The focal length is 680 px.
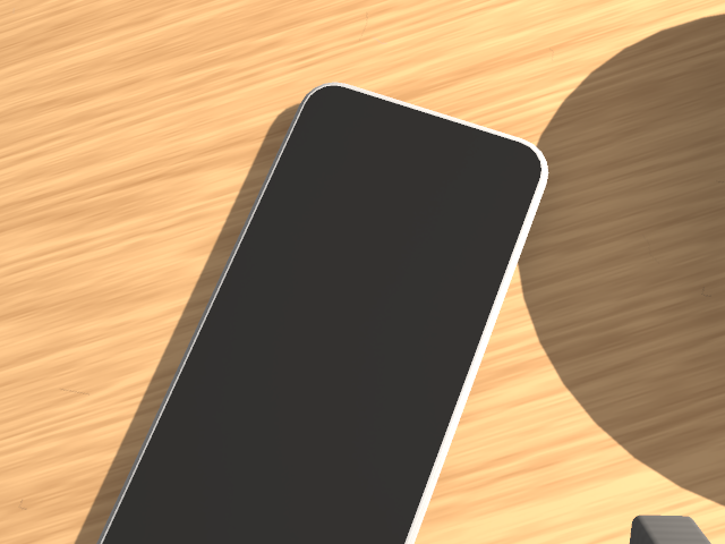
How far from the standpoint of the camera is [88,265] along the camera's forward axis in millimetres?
191

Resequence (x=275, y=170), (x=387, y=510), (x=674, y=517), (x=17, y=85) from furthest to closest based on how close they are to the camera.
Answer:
(x=17, y=85), (x=275, y=170), (x=387, y=510), (x=674, y=517)

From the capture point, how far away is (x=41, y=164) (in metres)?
0.201

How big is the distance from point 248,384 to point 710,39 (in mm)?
156

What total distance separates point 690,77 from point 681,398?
87mm

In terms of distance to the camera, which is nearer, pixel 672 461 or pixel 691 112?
pixel 672 461

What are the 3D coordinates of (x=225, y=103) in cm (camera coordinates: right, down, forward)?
(-4.0, -4.9, 19.9)

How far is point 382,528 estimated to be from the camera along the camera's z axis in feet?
0.514

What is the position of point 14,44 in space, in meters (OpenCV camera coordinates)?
(-0.109, -0.071, 0.213)

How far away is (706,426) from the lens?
0.533 ft

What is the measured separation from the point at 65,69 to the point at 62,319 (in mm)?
78

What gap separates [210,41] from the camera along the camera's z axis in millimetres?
206

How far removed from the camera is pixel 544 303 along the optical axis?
6.86 inches

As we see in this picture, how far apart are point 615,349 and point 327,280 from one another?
0.074 metres

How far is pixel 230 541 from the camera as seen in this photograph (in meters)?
0.160

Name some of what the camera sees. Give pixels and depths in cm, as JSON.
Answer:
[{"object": "phone", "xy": [339, 332], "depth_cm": 17.0}]

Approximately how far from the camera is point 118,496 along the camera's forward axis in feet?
0.547

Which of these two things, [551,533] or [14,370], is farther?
[14,370]
